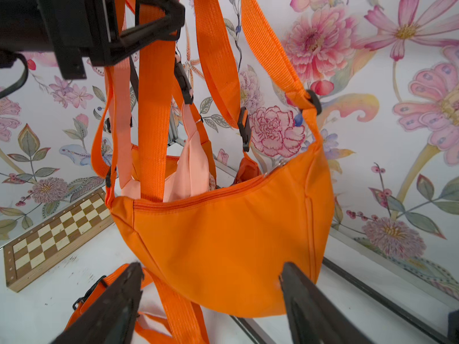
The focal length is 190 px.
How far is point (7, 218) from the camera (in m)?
0.551
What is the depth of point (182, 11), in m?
0.167
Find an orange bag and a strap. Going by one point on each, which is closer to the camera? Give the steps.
Orange bag: pixel (227, 248), depth: about 18.2 cm
Strap: pixel (218, 62), depth: about 25.9 cm
Depths: 18.2 < 25.9
Closer: orange bag
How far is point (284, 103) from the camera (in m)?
0.416
